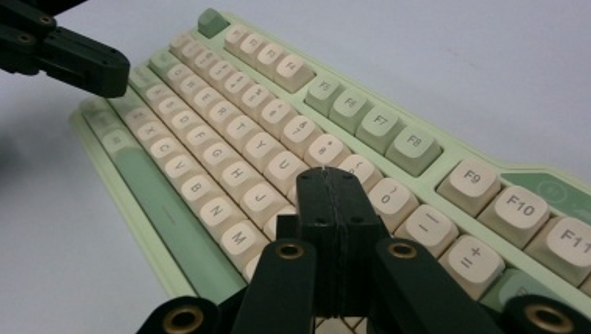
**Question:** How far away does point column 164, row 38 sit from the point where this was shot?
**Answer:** 31.6 cm or so.

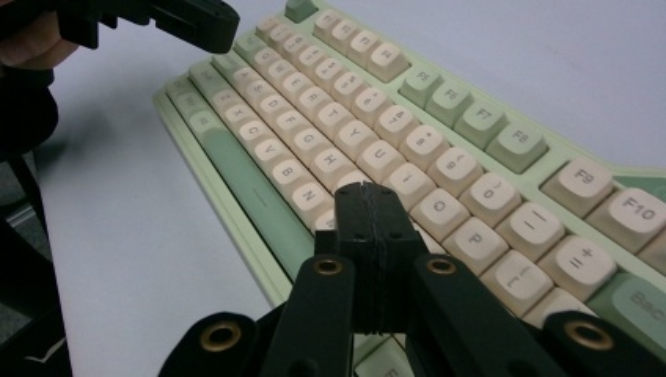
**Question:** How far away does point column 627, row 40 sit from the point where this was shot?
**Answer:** 21.4 cm or so.

